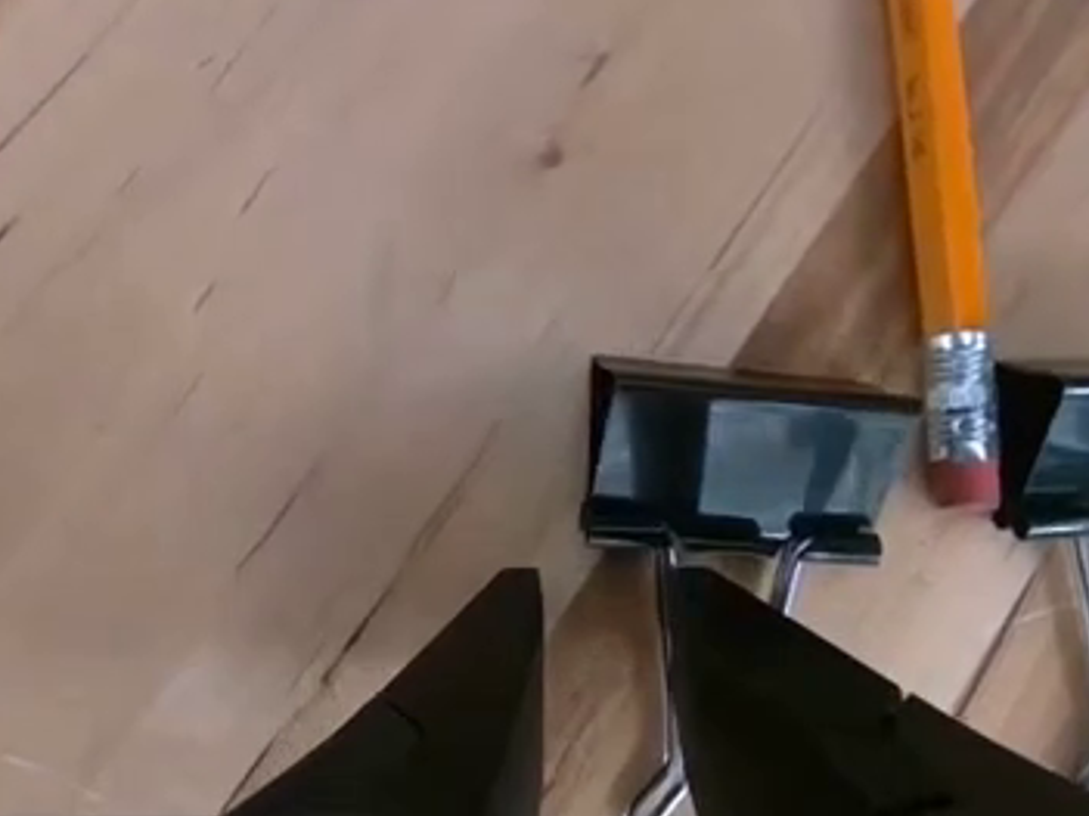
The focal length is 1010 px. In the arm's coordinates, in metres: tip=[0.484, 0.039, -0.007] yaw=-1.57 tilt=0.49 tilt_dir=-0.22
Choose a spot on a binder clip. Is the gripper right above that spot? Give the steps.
Binder clip: at (746, 457)
Going straight down, the gripper lands at: (621, 603)
Error right in the image ≈ 0.011 m
Error up in the image ≈ 0.015 m
Image right, in the arm's axes = (cos(yaw), sin(yaw)) = (cos(-1.57), sin(-1.57)) = (0.001, -1.000)
Image up, in the arm's axes = (-sin(yaw), cos(yaw)) = (1.000, 0.001)
Move = error right * image right + error up * image up = 0.011 * (0.001, -1.000) + 0.015 * (1.000, 0.001) = (0.015, -0.011) m
Goal = tip + move = (0.484, 0.039) + (0.015, -0.011) = (0.499, 0.028) m
Length of the move = sqrt(0.015^2 + (-0.011)^2) = 0.019 m
Lined up (within 0.02 m)? 0.019 < 0.02, so yes
